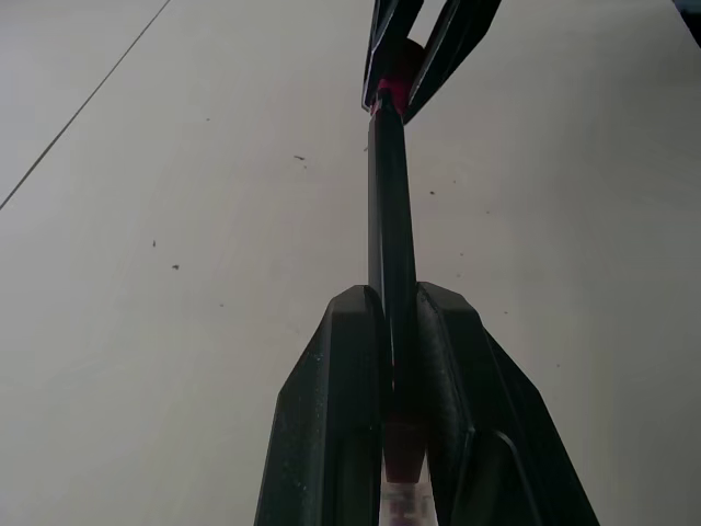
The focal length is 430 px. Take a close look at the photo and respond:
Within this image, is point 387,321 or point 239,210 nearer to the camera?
point 387,321

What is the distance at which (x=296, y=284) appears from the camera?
172mm

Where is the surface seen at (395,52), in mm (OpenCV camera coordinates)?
(13, -63, 126)

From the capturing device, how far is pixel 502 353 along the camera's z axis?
0.070m

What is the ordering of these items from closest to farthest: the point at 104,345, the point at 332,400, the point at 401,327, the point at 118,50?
the point at 332,400 < the point at 401,327 < the point at 104,345 < the point at 118,50

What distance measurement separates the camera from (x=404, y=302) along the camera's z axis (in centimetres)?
8.8

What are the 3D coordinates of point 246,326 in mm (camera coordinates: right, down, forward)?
(-39, 23, 163)

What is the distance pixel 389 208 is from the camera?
103 mm

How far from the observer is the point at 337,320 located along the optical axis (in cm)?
7.3

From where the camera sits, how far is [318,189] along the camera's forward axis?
20.3 cm

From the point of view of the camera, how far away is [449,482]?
0.065 meters

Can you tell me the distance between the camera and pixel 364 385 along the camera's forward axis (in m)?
0.063

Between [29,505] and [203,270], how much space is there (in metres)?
0.095

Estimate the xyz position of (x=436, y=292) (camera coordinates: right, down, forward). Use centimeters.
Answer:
(1.7, 0.5, 8.4)

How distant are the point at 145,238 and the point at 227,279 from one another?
0.161 ft

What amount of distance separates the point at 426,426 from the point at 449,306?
0.070 feet

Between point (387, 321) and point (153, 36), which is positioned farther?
point (153, 36)

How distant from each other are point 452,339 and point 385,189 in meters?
0.048

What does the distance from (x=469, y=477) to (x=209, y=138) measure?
21.6 centimetres

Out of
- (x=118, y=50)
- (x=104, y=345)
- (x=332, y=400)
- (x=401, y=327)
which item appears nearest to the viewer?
(x=332, y=400)

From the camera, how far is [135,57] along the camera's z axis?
0.291 metres

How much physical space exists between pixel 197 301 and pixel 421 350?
0.117 meters

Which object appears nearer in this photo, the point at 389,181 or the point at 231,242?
the point at 389,181
